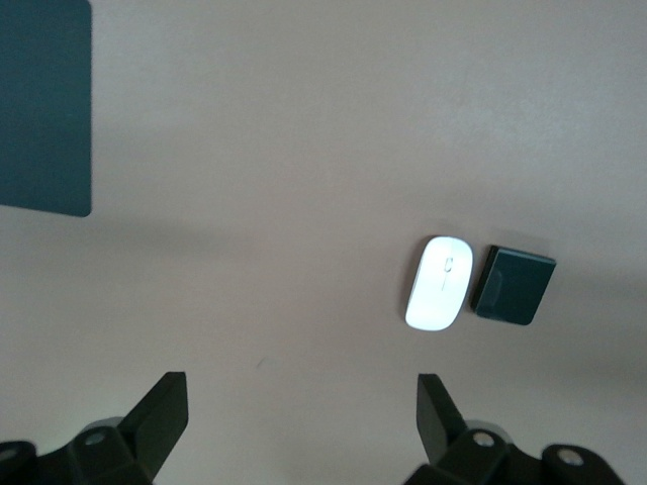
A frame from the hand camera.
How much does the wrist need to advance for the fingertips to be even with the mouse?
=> ~259 millimetres
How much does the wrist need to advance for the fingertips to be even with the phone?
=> ~274 millimetres
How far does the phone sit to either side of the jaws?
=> right 222 millimetres
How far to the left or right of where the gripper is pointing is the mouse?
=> right 131 millimetres
